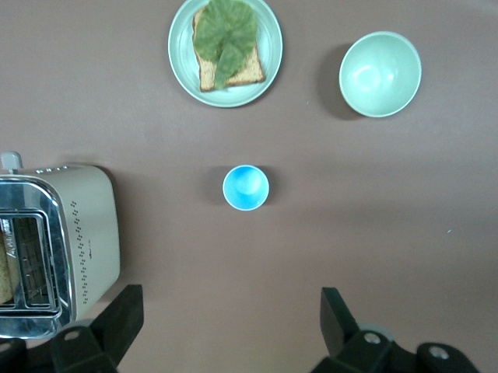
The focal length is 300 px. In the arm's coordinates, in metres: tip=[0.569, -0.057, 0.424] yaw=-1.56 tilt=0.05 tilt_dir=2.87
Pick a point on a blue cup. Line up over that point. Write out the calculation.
Blue cup: at (246, 186)
Going straight down, the gripper lands at: (249, 191)
Error right in the image ≈ -0.006 m
Error up in the image ≈ 0.011 m
Image right, in the arm's axes = (cos(yaw), sin(yaw)) = (cos(-1.56), sin(-1.56)) = (0.011, -1.000)
Image up, in the arm's axes = (-sin(yaw), cos(yaw)) = (1.000, 0.011)
Move = error right × image right + error up × image up = -0.006 × (0.011, -1.000) + 0.011 × (1.000, 0.011) = (0.011, 0.006) m
New position = tip + move = (0.569, -0.057) + (0.011, 0.006) = (0.580, -0.051) m
Length of the move = √(0.011² + 0.006²) = 0.013 m
Lined up before moving (within 0.02 m)? 0.013 < 0.02, so yes
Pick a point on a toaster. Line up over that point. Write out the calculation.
Toaster: at (59, 240)
Going straight down, the gripper lands at: (249, 191)
Error right in the image ≈ -0.265 m
Error up in the image ≈ -0.041 m
Image right, in the arm's axes = (cos(yaw), sin(yaw)) = (cos(-1.56), sin(-1.56)) = (0.011, -1.000)
Image up, in the arm's axes = (-sin(yaw), cos(yaw)) = (1.000, 0.011)
Move = error right × image right + error up × image up = -0.265 × (0.011, -1.000) + (-0.041) × (1.000, 0.011) = (-0.044, 0.265) m
New position = tip + move = (0.569, -0.057) + (-0.044, 0.265) = (0.525, 0.208) m
Length of the move = √((-0.044)² + 0.265²) = 0.269 m
Lined up before moving (within 0.02 m)? 0.269 ≥ 0.02, so no
